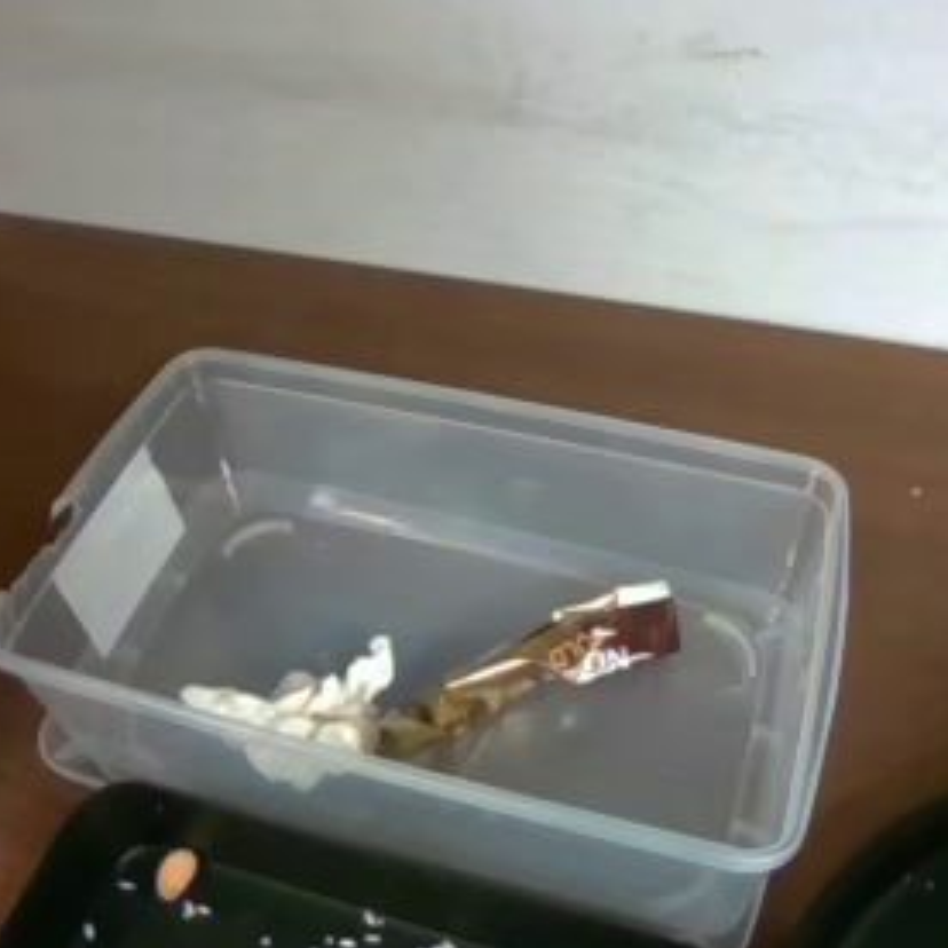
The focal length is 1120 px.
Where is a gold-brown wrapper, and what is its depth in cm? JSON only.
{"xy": [606, 633], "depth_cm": 49.9}
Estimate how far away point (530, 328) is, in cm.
69.5
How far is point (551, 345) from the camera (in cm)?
68.4
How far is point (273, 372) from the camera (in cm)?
52.9
